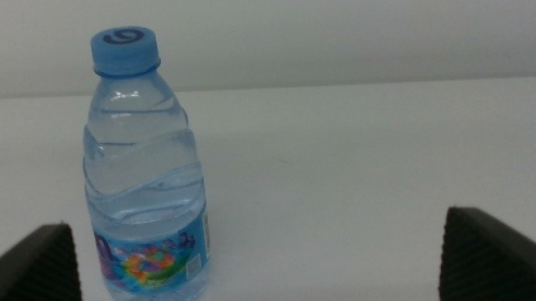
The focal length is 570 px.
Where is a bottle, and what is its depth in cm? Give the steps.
Pixel: (142, 176)
Edges: (84, 177), (199, 163)
Size in the image = sqrt((199 - 84)**2 + (177 - 163)**2) = 116 px
True size ~ 6.0 cm
Depth = focal length * true size / size in the image = 570 * 6.0 / 116 = 29.5 cm
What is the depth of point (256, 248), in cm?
37.6
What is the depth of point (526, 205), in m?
0.408
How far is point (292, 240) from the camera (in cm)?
38.2
